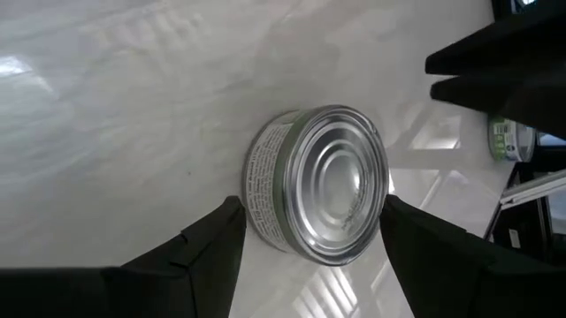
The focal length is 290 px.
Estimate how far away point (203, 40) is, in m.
0.13
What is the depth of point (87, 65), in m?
0.10
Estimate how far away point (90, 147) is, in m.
0.11
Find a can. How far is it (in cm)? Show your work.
Position in the image: (323, 185)
Edges: (296, 253), (333, 105)
Apparent size = √((333 - 296)² + (253 - 105)²) = 153 px
Physical size ≈ 7.2 cm
Depth = focal length × physical size / apparent size = 290 × 7.2 / 153 = 13.6 cm
